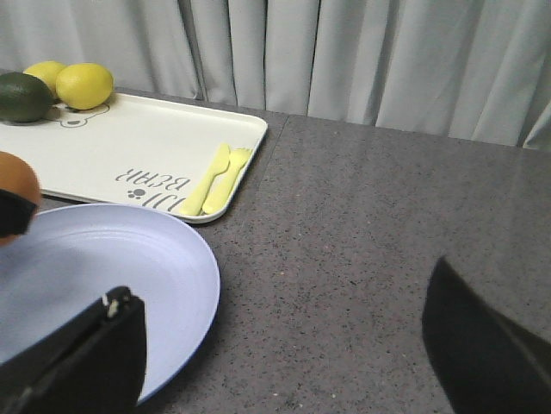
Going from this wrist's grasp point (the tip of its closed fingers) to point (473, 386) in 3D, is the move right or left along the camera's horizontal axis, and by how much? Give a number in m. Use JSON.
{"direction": "right", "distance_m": 0.040}

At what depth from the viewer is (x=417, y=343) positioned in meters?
0.35

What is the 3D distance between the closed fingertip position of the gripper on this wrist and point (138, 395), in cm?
4.4

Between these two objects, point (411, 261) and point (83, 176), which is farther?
point (83, 176)

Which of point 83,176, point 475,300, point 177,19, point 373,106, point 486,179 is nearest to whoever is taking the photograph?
point 475,300

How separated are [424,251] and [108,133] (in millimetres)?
439

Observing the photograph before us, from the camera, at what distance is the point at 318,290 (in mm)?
391

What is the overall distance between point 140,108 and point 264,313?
0.43 metres

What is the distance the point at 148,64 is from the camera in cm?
71.9

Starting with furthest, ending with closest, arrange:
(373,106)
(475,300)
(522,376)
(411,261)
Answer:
(373,106) > (411,261) > (475,300) > (522,376)

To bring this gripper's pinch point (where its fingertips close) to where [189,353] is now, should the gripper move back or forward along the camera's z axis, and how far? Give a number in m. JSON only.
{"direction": "forward", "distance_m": 0.180}

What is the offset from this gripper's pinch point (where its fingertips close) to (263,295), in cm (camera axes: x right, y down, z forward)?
(-1.2, 5.7, 26.6)

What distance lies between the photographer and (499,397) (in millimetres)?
80

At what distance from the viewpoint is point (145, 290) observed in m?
0.37

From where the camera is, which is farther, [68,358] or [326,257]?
[326,257]

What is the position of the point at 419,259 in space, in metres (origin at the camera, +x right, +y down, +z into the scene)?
(0.151, 0.064, 0.436)

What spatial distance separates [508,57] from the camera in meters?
0.59

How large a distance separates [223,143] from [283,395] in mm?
363

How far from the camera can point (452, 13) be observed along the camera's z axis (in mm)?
578

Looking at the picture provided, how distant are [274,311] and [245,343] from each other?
0.131 ft

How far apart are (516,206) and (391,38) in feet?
0.95

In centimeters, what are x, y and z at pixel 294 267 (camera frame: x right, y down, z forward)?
(2.2, 6.9, 41.3)

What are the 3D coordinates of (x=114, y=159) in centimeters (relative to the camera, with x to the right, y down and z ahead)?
(-20.1, -4.8, 54.2)

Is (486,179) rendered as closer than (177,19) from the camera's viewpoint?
Yes

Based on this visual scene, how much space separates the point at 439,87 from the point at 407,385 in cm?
46.5

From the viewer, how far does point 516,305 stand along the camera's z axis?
1.294 feet

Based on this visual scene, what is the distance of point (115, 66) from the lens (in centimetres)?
72.8
